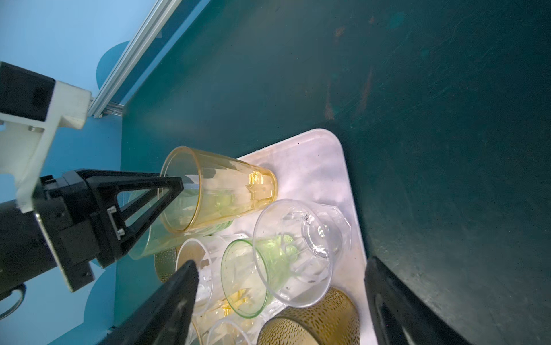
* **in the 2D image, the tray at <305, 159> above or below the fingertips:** Above.
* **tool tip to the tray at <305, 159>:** 18.9 centimeters.
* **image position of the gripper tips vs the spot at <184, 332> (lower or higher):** Higher.
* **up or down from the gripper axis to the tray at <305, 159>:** Down.
